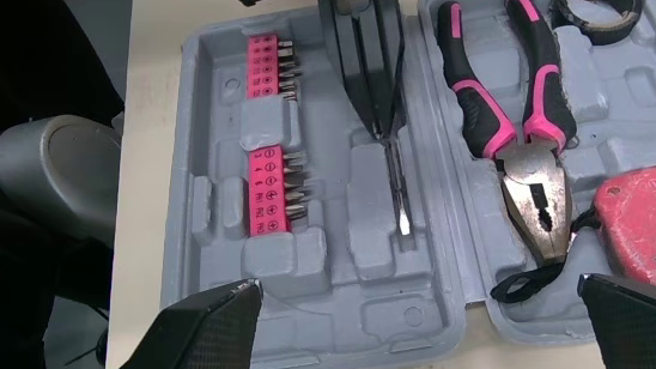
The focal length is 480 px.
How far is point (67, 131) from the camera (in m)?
0.337
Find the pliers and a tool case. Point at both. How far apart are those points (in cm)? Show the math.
Pliers: at (532, 174), depth ≈ 19.9 cm
Tool case: at (362, 298), depth ≈ 19.3 cm
Difference in the image plane ≈ 8.8 cm
Depth difference = 19.9 - 19.3 = 0.6 cm
Distance = √(difference in the image plane² + depth difference²) = √(8.8² + 0.6²) = 8.8 cm
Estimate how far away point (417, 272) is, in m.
0.190
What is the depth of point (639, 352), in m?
0.080
